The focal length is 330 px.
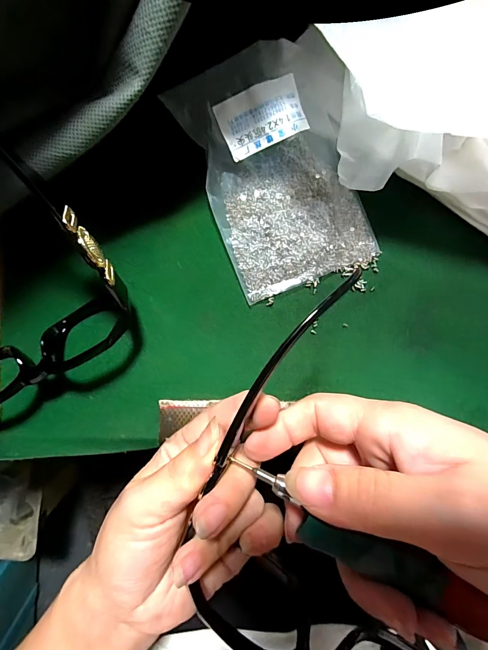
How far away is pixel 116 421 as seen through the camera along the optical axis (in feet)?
0.741

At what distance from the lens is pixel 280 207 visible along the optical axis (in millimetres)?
211

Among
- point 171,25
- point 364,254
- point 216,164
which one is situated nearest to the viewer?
point 171,25

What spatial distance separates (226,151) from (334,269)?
3.87 inches

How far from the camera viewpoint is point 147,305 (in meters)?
0.223

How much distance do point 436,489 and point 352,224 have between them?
0.534 ft

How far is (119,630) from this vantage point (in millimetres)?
154

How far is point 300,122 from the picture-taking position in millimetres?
191

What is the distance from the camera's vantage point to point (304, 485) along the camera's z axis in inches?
4.74

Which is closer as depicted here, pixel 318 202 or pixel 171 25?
pixel 171 25

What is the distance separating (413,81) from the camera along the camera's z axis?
0.676ft

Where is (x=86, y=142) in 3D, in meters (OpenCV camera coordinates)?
(-0.076, -0.088, 0.161)

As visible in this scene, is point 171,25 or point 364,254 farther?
point 364,254

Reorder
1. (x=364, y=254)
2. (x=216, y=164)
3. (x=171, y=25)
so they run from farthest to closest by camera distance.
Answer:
(x=364, y=254) > (x=216, y=164) > (x=171, y=25)

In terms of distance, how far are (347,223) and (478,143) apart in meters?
0.083

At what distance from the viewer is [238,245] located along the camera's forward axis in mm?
218

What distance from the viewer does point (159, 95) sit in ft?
0.620

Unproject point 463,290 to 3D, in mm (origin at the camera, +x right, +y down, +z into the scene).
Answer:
(149, -23, 227)

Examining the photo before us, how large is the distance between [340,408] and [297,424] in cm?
2.1

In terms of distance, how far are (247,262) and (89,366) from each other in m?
0.125

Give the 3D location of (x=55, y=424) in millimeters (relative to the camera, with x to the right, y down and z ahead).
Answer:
(-127, 67, 225)

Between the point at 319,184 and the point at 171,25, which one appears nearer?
the point at 171,25
